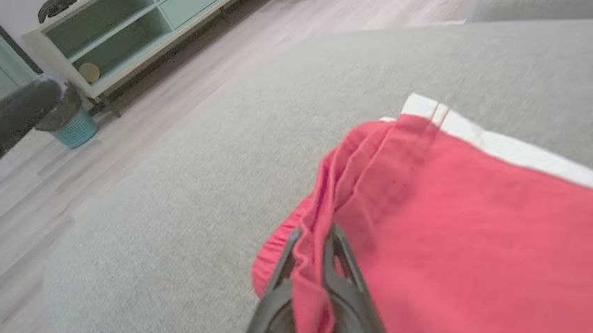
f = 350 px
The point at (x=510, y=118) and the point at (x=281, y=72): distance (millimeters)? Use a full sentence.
The segment joining the point at (x=510, y=118) and the point at (x=281, y=72) has a length of 329 millimeters.
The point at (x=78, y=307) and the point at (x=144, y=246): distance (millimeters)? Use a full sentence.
The segment joining the point at (x=78, y=307) and the point at (x=144, y=246) has a length of 81 millimeters.
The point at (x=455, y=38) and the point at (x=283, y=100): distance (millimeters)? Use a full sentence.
The segment joining the point at (x=455, y=38) and the point at (x=283, y=100) has a length of 190 millimeters.
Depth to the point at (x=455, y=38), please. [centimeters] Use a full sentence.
From the viewpoint of this photo, the point at (x=455, y=38) is 35.7 centimeters away.
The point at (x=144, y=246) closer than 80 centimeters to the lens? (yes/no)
Yes
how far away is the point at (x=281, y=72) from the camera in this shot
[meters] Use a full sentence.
The depth of the point at (x=281, y=72) is 0.494 meters.
